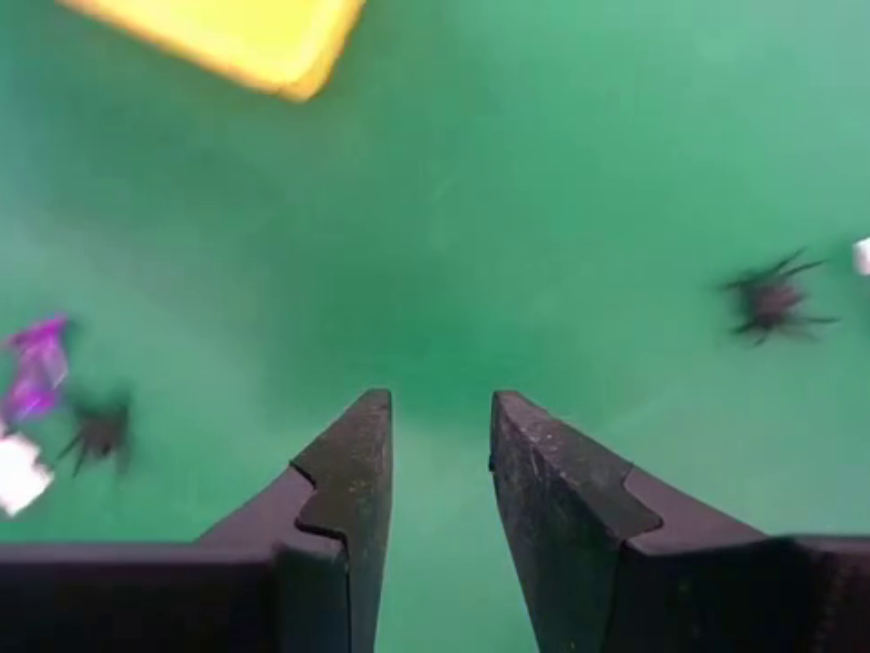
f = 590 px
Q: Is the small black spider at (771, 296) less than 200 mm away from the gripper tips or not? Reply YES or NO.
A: YES.
